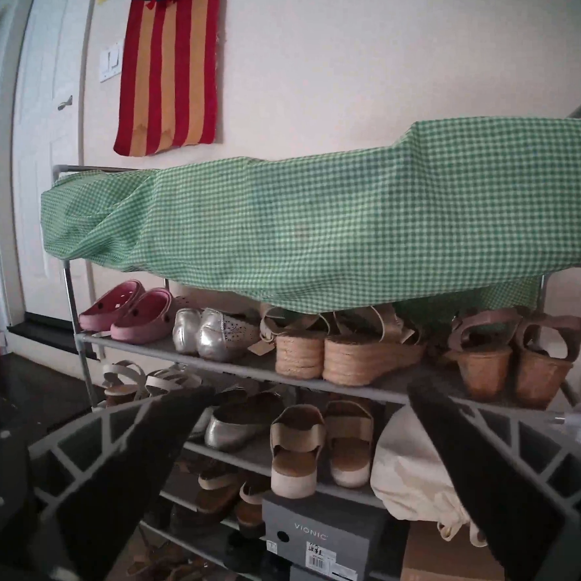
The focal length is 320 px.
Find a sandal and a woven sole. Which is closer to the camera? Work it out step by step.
Sandal: pixel (299, 432), depth: about 48.6 cm
Woven sole: pixel (354, 360), depth: about 38.3 cm
Comparison: 38.3 < 48.6
Answer: woven sole
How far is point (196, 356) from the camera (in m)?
0.51
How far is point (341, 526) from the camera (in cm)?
43.5
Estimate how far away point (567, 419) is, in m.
0.30
